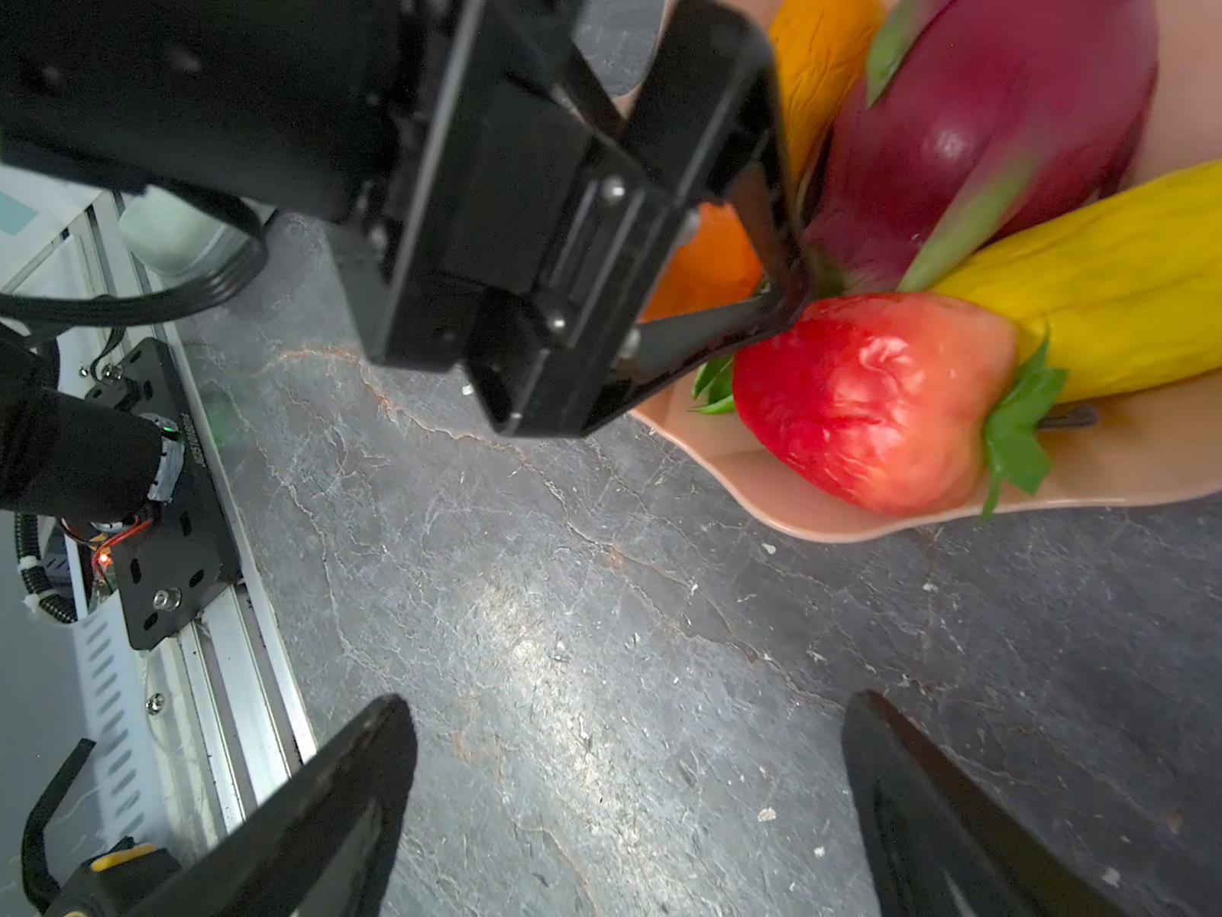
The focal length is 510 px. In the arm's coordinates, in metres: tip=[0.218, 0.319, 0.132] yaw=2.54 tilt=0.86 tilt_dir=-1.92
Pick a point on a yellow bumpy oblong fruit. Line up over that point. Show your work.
Yellow bumpy oblong fruit: pixel (1188, 272)
Going straight down, the gripper lands at: (711, 685)
Gap right in the image ≈ 0.135 m
Gap up in the image ≈ 0.094 m
Image right, in the arm's axes = (cos(yaw), sin(yaw)) = (cos(2.54), sin(2.54)) = (-0.824, 0.566)
Image up, in the arm's axes = (-sin(yaw), cos(yaw)) = (-0.566, -0.824)
Move = gap right · image right + gap up · image up = 0.135 · (-0.824, 0.566) + 0.094 · (-0.566, -0.824) = (-0.164, -0.001) m
Target = tip + move = (0.218, 0.319) + (-0.164, -0.001) = (0.054, 0.318) m
Length of the move = √((-0.164)² + (-0.001)²) = 0.164 m
Lined up to begin with (within 0.02 m)? 0.164 ≥ 0.02, so no
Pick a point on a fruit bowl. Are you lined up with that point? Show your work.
Fruit bowl: pixel (1178, 441)
Going straight down, the gripper lands at: (711, 685)
Gap right in the image ≈ 0.131 m
Gap up in the image ≈ 0.058 m
Image right, in the arm's axes = (cos(yaw), sin(yaw)) = (cos(2.54), sin(2.54)) = (-0.824, 0.566)
Image up, in the arm's axes = (-sin(yaw), cos(yaw)) = (-0.566, -0.824)
Move = gap right · image right + gap up · image up = 0.131 · (-0.824, 0.566) + 0.058 · (-0.566, -0.824) = (-0.141, 0.026) m
Target = tip + move = (0.218, 0.319) + (-0.141, 0.026) = (0.077, 0.345) m
Length of the move = √((-0.141)² + 0.026²) = 0.143 m
Lined up (within 0.02 m)? 0.143 ≥ 0.02, so no
